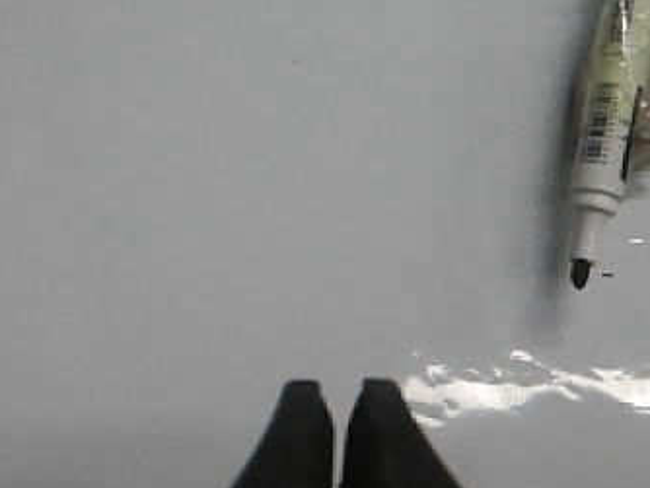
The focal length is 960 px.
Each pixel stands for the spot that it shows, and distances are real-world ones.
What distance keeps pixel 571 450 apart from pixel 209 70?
15.1 centimetres

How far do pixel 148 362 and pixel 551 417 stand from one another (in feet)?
0.369

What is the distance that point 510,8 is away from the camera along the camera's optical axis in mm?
293

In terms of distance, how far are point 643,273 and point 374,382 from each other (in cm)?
17.7

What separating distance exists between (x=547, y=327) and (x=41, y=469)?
5.66 inches

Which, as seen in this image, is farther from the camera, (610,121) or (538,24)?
(538,24)

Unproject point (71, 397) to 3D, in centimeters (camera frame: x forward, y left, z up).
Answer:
(26.9, 7.0, -4.2)

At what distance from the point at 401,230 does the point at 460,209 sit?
1.8cm

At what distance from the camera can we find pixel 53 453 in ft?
0.872

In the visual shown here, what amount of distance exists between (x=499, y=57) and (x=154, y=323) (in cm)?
12.9

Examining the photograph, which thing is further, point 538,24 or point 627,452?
point 538,24

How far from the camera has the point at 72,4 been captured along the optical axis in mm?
294

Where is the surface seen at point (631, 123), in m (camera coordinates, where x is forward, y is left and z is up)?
(0.260, -0.084, 0.033)

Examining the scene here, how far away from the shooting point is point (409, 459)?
0.094 metres

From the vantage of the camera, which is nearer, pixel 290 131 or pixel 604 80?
pixel 604 80

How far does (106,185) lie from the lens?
282 mm

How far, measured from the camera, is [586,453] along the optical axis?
0.267 metres

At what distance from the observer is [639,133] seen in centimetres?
26.4

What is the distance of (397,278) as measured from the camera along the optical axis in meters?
0.276

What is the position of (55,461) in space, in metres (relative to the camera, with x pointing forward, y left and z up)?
(0.266, 0.072, -0.058)

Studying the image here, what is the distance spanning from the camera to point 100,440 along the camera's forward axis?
0.267 m
